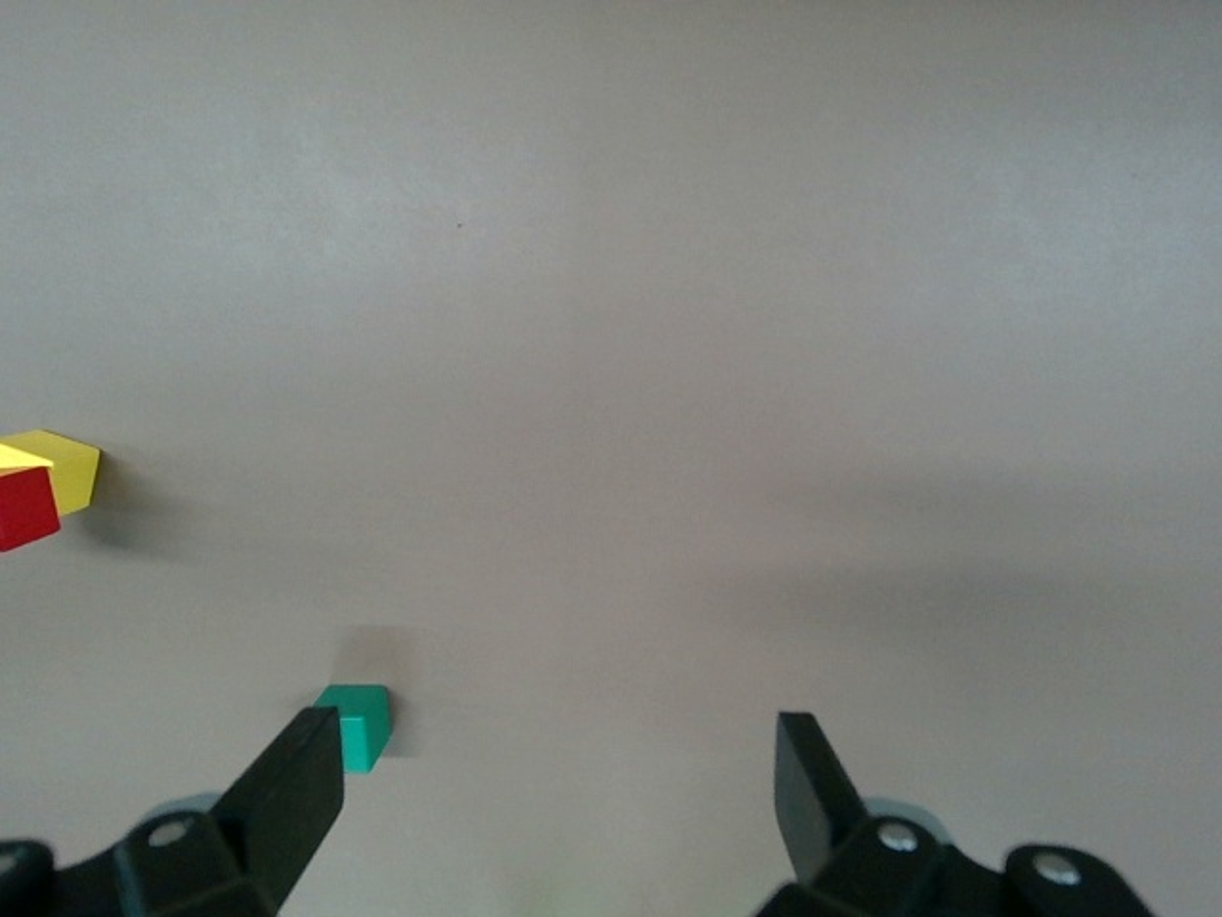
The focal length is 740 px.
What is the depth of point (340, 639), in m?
0.600
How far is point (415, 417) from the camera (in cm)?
55.9
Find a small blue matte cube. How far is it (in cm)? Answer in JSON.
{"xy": [363, 705], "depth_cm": 58.2}
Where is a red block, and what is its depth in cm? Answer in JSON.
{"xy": [27, 497], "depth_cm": 50.6}
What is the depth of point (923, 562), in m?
0.571
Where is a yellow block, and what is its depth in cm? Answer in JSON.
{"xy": [69, 459], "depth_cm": 54.3}
